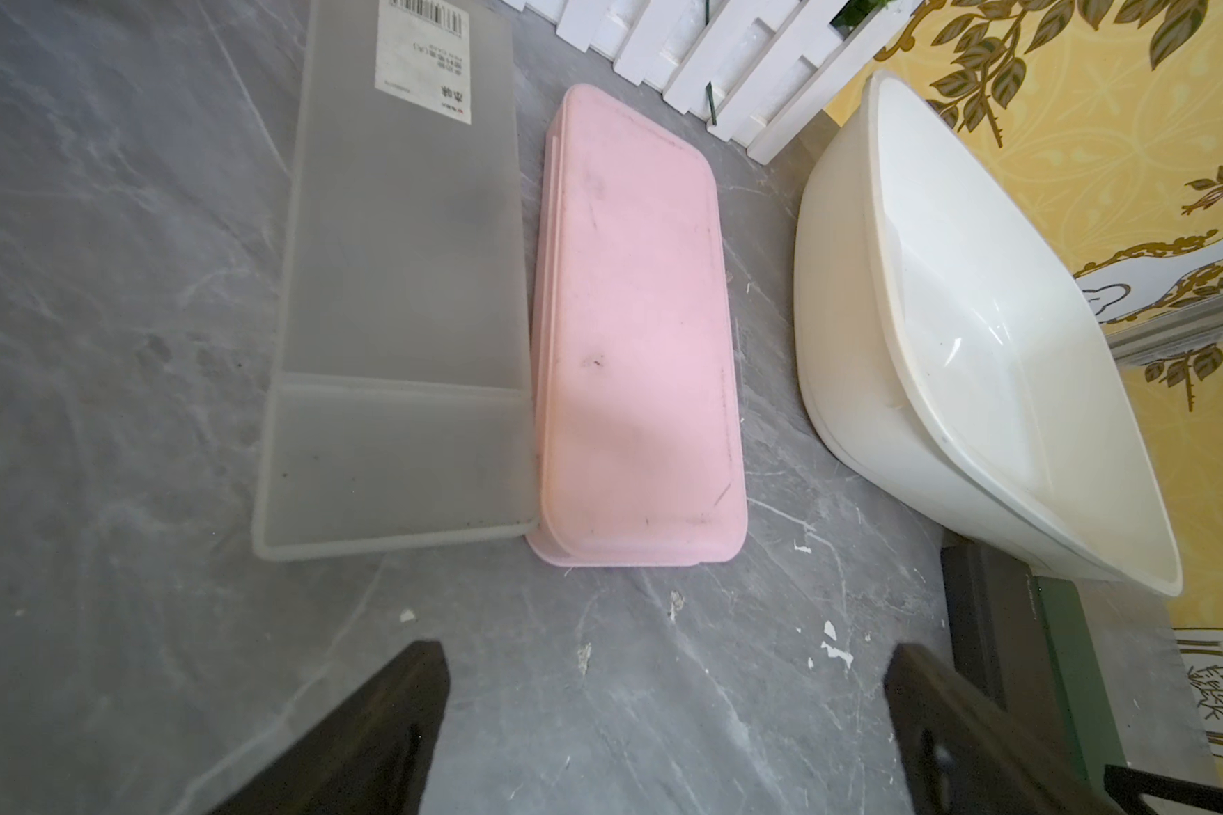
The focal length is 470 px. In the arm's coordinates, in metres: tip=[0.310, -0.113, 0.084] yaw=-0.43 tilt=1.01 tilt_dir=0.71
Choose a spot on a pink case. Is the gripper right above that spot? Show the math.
Pink case: pixel (639, 326)
Spot straight below the gripper: (526, 650)
Error right in the image ≈ 0.025 m
Error up in the image ≈ 0.111 m
Image right, in the arm's axes = (cos(yaw), sin(yaw)) = (cos(-0.43), sin(-0.43)) = (0.909, -0.417)
Image up, in the arm's axes = (-sin(yaw), cos(yaw)) = (0.417, 0.909)
Move = error right × image right + error up × image up = 0.025 × (0.909, -0.417) + 0.111 × (0.417, 0.909) = (0.069, 0.090) m
Goal = tip + move = (0.310, -0.113) + (0.069, 0.090) = (0.379, -0.023) m
Length of the move = √(0.069² + 0.090²) = 0.113 m
Lined up (within 0.02 m)? 0.113 ≥ 0.02, so no
